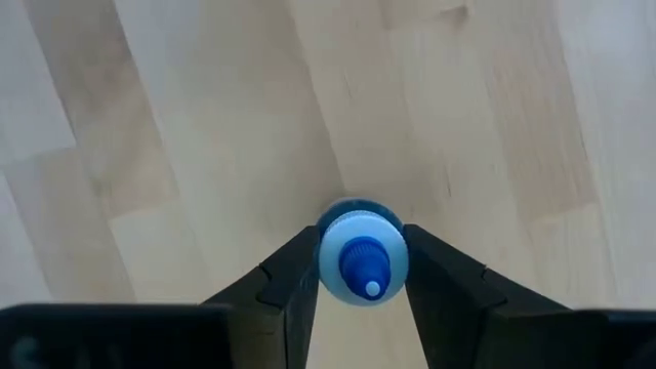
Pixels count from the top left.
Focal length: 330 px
In this photo, of the point at <639, 179> and the cap at pixel <361, 235>, the more distant one is the point at <639, 179>.
The range from the camera to the point at <519, 29> is 0.19 m.
Seen from the camera, the point at <230, 58> lies at a depth of 0.19 m.
From where the picture was taken, the point at <37, 228> is about 0.19 m away.
The point at <520, 280> sits 0.20 m from the camera.
Measured from the camera, the point at <278, 159> is 0.19 m away.
The distance from the camera to the point at <475, 66> comes out to 0.19 m.
